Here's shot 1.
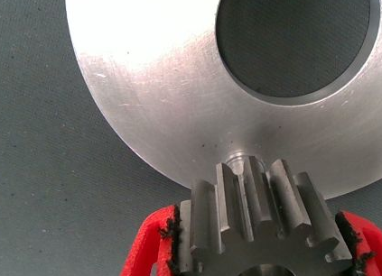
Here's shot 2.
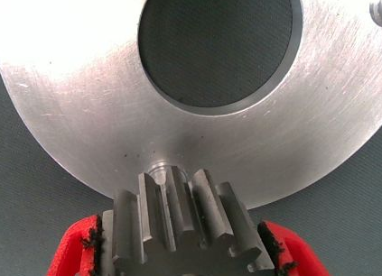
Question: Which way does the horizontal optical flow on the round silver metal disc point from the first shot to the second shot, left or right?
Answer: left

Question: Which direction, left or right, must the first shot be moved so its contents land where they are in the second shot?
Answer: left

